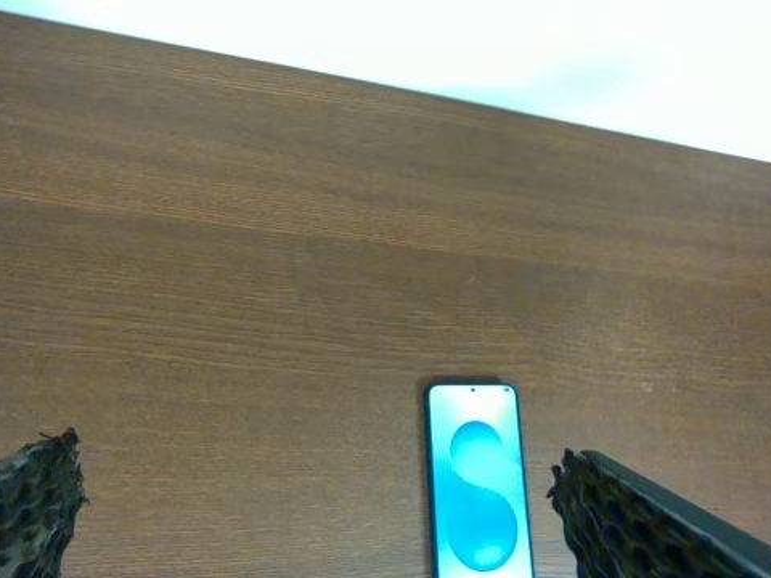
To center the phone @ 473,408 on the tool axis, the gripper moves 4.3 inches right and 7.1 inches down.
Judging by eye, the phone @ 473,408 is 15.4 inches from the camera.
